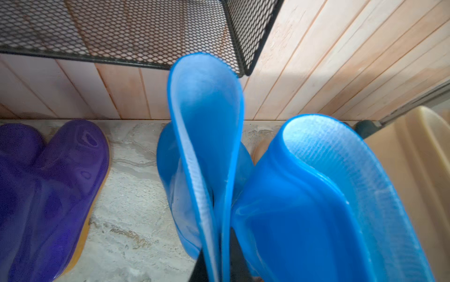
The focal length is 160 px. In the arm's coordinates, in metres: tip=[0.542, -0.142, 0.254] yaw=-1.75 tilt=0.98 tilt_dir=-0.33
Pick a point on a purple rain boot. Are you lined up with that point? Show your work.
Purple rain boot: at (64, 177)
Where the gripper would land if lowered vertically: (192, 234)
Gap right in the picture ≈ -0.196 m
Gap up in the picture ≈ 0.068 m
Picture right, in the arm's axes = (cos(yaw), sin(yaw)) = (cos(-1.75), sin(-1.75)) = (-0.178, -0.984)
Picture up, in the arm's axes = (-sin(yaw), cos(yaw)) = (0.984, -0.178)
Move = gap right × picture right + gap up × picture up = -0.196 × (-0.178, -0.984) + 0.068 × (0.984, -0.178) = (0.102, 0.181) m
Target = tip + move = (0.542, -0.142) + (0.102, 0.181) = (0.644, 0.039) m
Distance to move = √(0.102² + 0.181²) = 0.208 m
Lined up (within 0.02 m)? 0.208 ≥ 0.02, so no
